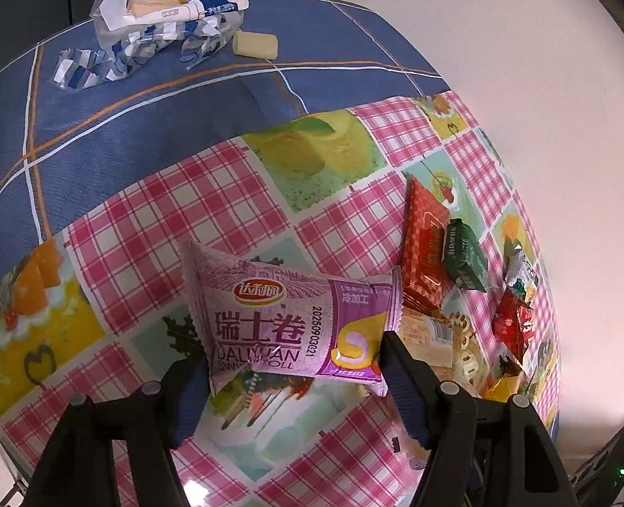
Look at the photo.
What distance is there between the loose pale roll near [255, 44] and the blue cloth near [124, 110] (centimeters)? ~12.8 cm
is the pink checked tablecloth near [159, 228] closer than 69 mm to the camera Nope
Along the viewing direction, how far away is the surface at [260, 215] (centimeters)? ~15.9 cm
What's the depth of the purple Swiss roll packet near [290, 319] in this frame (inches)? ~3.6 in
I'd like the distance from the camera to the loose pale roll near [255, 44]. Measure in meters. ~0.183 m
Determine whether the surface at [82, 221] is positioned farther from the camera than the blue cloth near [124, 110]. Nope
